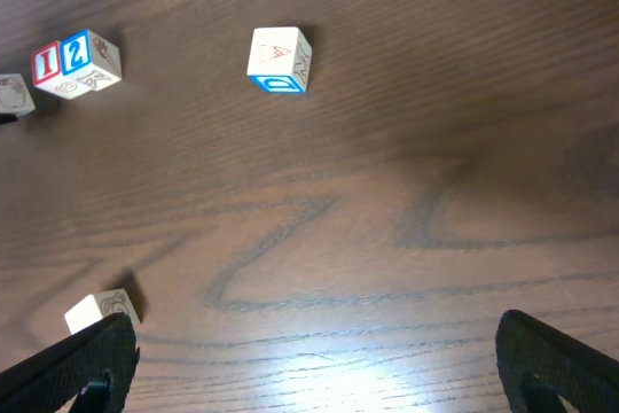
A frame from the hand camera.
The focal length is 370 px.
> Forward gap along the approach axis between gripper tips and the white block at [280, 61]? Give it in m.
0.167 m more.
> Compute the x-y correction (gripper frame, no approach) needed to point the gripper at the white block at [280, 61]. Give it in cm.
The gripper should go 1.9 cm left and 5.7 cm up.
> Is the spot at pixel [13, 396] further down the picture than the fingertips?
Yes.
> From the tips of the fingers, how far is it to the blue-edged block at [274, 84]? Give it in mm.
My estimate: 183 mm.
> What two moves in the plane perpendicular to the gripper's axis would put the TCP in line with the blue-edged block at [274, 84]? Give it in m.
It's 0.024 m left and 0.042 m up.
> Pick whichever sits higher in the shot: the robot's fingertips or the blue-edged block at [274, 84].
In the shot, the blue-edged block at [274, 84] appears higher than the robot's fingertips.
